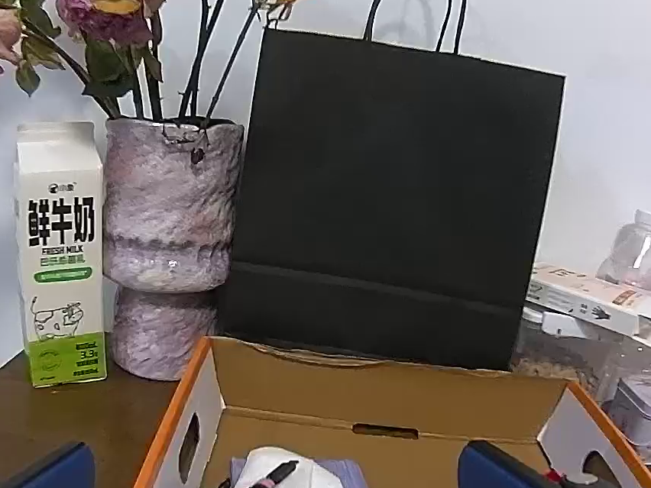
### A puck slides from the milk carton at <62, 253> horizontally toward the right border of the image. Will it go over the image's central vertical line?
Yes.

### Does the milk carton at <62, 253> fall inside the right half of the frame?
No.

